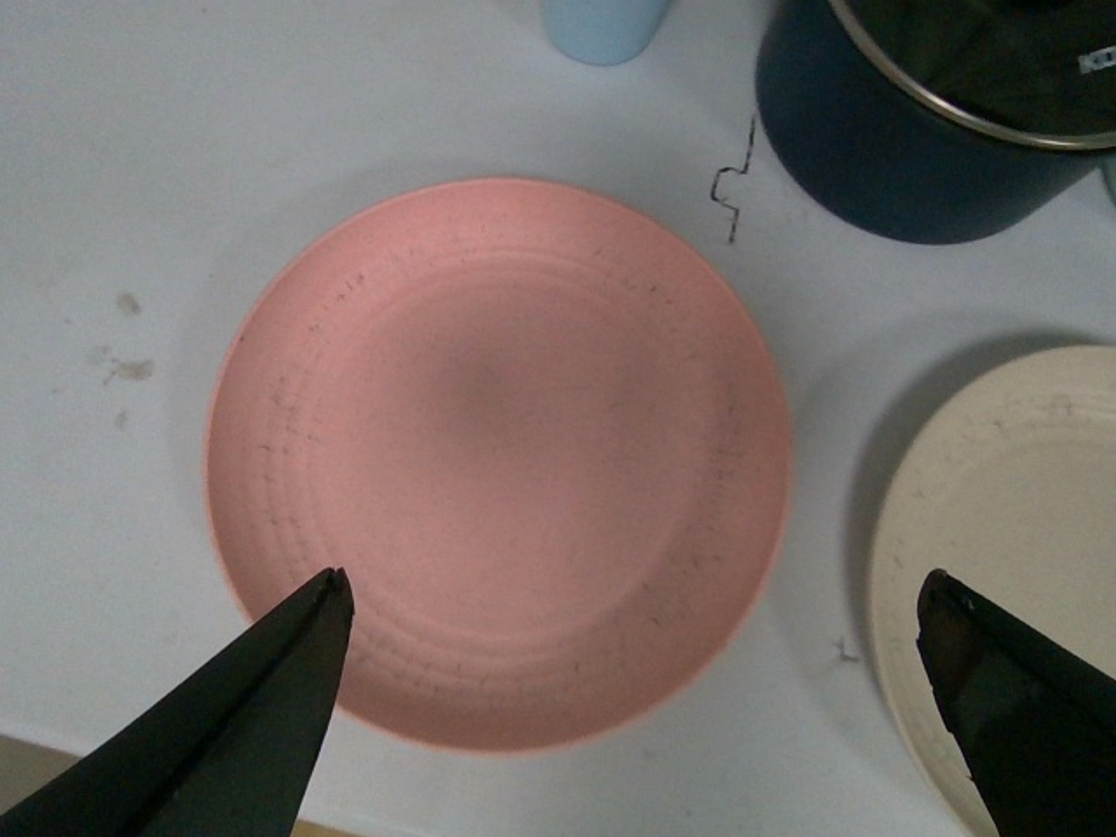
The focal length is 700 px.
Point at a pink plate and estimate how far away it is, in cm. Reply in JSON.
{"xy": [501, 405], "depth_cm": 29.7}
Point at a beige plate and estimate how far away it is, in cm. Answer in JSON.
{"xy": [1001, 497], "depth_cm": 29.6}
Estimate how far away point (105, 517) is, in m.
0.284
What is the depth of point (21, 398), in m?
0.294
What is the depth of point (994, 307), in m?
0.325
